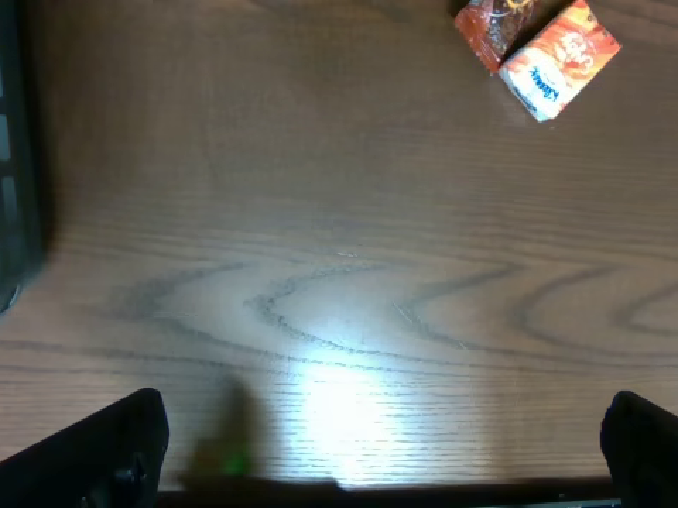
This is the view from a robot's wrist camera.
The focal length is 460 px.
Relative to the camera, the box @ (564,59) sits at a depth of 0.31 meters.
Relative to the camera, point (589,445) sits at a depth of 0.41 meters.
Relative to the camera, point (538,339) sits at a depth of 0.38 meters.
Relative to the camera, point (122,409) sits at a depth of 0.09 meters.
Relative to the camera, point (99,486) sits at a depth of 0.08 meters.
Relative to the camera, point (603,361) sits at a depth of 0.39 meters.
